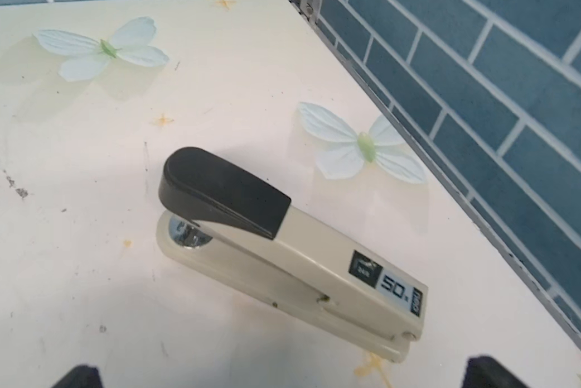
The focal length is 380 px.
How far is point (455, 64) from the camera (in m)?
0.33
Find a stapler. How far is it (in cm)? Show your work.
Position in the image: (232, 228)
Edge pixels: (159, 190), (423, 318)
Size in pixels = sqrt((423 - 159)**2 + (318 - 190)**2) = 293 px
Physical size ~ 14.2 cm
Distance = focal length * physical size / size in pixels = 380 * 14.2 / 293 = 18.4 cm
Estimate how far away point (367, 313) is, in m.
0.19
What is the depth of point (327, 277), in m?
0.18
